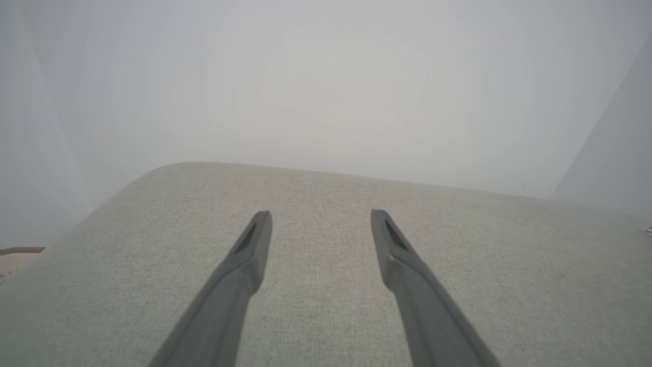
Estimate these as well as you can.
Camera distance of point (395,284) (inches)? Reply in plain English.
The photo places point (395,284) at a depth of 3.0 inches.

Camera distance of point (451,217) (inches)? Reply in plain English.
The photo places point (451,217) at a depth of 12.9 inches.

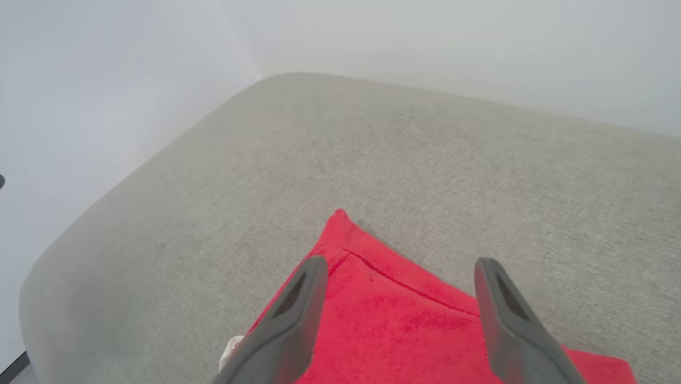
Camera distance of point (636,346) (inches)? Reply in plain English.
The photo places point (636,346) at a depth of 7.2 inches.

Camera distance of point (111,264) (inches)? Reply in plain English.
The photo places point (111,264) at a depth of 17.4 inches.

